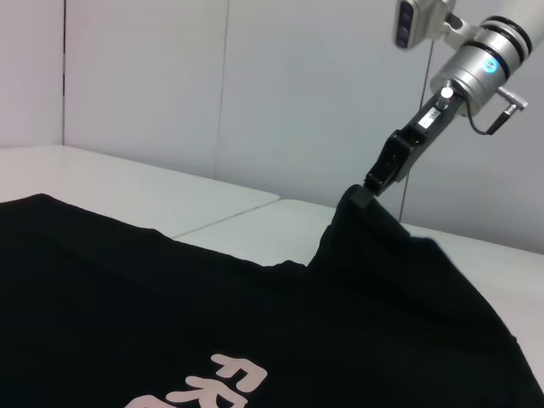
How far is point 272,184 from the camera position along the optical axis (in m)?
0.959

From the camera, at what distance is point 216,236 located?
679 mm

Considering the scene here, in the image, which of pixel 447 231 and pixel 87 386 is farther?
pixel 447 231

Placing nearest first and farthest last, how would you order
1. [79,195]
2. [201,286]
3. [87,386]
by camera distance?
[87,386], [201,286], [79,195]

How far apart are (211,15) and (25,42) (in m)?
0.381

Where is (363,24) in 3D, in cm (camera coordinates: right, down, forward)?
(15.5, -29.3, 83.4)

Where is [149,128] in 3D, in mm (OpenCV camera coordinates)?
(-235, -158, 1044)

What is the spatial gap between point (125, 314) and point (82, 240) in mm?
184

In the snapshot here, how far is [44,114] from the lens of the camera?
1089 millimetres

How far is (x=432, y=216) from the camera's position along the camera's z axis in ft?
2.792

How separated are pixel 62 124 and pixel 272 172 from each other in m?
0.496

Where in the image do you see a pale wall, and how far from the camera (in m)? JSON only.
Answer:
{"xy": [256, 76], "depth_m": 0.927}

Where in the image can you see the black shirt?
[374, 246]

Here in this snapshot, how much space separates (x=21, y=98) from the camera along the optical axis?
104.6 cm

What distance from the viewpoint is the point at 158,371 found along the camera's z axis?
369mm

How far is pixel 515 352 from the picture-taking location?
44.4 cm

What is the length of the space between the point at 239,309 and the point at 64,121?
2.693 ft

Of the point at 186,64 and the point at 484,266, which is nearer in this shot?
the point at 484,266

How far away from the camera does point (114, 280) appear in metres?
0.504
